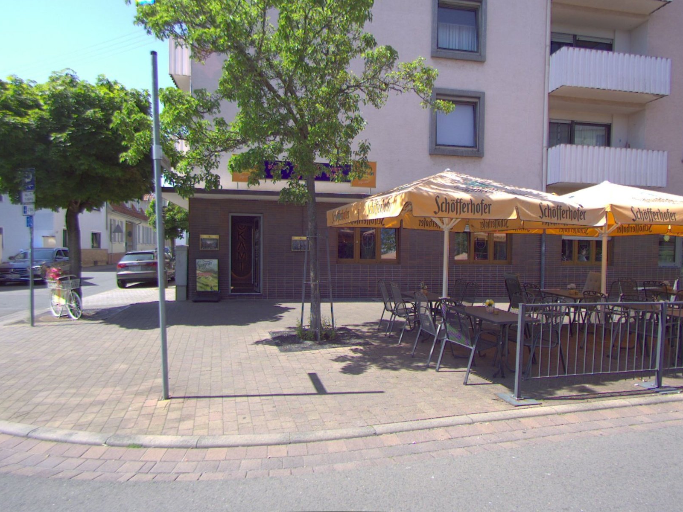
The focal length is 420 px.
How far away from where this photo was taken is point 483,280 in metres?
13.2

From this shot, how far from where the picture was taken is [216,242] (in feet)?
38.1

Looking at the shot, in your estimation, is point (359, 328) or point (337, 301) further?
point (337, 301)

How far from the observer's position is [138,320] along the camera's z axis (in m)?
8.20

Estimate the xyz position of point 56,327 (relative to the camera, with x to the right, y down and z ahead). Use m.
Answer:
(-5.23, 1.26, 7.70)

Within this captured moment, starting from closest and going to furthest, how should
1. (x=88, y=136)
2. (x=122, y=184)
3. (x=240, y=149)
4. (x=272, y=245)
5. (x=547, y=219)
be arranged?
(x=547, y=219), (x=240, y=149), (x=88, y=136), (x=122, y=184), (x=272, y=245)

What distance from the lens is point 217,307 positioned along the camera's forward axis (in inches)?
385

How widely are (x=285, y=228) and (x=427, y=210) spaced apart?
25.0 feet

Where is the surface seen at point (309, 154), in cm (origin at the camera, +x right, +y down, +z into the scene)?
(-50, -151, 653)

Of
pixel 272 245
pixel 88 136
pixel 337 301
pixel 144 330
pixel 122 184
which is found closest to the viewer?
pixel 144 330

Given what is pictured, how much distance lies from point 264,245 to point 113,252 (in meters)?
31.0

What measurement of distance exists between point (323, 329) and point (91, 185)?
5620 millimetres

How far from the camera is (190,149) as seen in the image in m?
7.37

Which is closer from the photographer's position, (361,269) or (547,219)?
(547,219)

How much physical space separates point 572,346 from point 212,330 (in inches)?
240

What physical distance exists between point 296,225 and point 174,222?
11.0m

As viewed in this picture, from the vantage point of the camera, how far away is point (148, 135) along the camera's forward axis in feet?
14.0

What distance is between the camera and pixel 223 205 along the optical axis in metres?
11.6

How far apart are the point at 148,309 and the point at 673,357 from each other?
32.2ft

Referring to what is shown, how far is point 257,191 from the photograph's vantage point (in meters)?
11.1

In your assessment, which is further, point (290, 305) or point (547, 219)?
point (290, 305)

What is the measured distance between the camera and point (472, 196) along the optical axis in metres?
4.98

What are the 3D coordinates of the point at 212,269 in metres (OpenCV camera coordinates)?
(-3.43, 0.35, 11.21)
